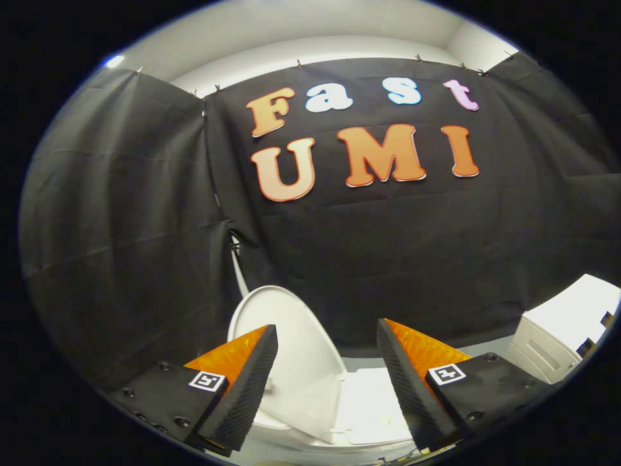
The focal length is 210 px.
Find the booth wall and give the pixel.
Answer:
[118, 213]

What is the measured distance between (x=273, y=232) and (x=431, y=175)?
3.031ft

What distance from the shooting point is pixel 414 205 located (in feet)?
3.054

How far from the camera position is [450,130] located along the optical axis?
30.48 inches

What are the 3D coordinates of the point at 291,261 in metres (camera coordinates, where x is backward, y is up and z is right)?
(-1.195, -0.186, -0.111)

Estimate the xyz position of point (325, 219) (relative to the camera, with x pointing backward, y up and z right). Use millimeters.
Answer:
(-1071, 82, 74)

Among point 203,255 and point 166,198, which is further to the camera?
point 203,255

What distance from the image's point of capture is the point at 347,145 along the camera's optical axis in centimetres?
94.3

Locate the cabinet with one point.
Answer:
[558,336]

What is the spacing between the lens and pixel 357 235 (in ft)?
3.441

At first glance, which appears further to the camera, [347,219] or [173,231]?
[347,219]

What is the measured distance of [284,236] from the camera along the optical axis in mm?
1162

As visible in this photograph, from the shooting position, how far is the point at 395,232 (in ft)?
3.248

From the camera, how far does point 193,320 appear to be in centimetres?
84.9

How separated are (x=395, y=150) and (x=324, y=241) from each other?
0.658 meters

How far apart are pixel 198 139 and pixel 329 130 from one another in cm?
74.0

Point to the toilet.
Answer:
(370, 404)

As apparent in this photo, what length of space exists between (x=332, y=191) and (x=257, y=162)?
45.7cm

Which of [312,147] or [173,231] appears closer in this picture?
[173,231]

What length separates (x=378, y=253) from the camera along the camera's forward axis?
1039 mm
